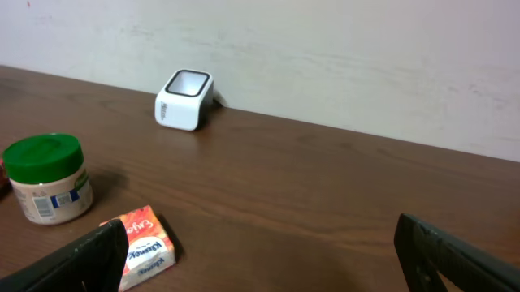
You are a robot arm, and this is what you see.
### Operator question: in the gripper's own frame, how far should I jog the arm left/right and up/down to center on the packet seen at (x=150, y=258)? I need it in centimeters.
9.7 left, 12.1 down

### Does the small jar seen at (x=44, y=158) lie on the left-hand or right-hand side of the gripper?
left

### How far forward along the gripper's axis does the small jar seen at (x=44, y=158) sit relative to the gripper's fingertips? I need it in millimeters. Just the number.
154

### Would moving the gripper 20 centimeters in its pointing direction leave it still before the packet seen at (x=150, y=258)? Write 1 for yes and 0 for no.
0

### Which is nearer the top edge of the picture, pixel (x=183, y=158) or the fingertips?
pixel (x=183, y=158)

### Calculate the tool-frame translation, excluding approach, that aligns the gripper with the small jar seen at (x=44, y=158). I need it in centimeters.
21.0 left, 4.7 down

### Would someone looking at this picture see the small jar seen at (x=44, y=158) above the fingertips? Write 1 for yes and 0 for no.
1

